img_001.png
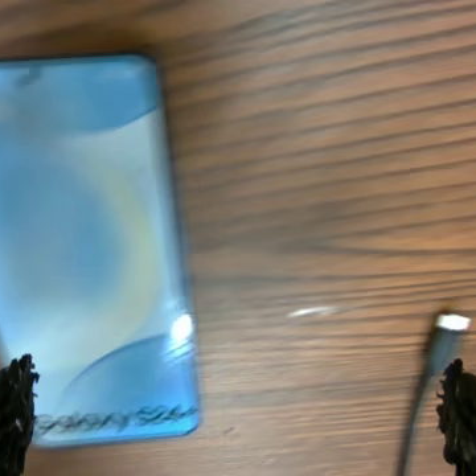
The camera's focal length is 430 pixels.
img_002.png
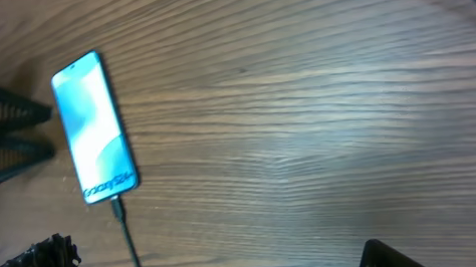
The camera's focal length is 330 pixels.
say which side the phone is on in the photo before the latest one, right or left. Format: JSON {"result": "left"}
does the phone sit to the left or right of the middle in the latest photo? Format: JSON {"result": "left"}
